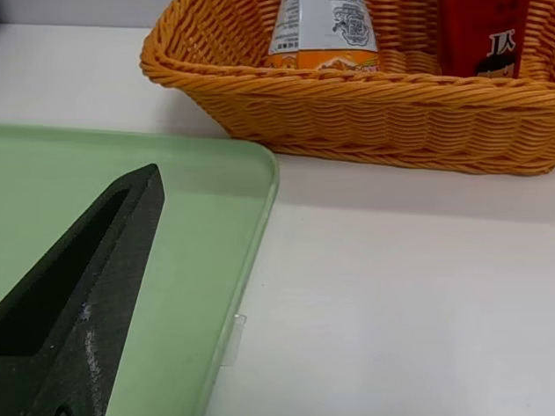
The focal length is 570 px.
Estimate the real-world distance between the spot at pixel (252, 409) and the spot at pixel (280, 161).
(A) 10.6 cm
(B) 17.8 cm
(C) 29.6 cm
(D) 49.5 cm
B
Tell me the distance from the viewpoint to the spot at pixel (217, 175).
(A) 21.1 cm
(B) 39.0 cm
B
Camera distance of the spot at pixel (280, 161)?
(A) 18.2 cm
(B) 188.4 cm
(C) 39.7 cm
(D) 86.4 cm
C
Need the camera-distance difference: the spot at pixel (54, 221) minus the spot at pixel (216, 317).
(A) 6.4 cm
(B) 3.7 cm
A
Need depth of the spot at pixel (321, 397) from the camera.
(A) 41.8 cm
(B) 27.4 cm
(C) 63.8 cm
B
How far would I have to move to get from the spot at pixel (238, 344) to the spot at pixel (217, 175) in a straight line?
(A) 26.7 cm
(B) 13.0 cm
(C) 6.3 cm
B
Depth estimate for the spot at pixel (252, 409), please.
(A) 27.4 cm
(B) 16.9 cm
A
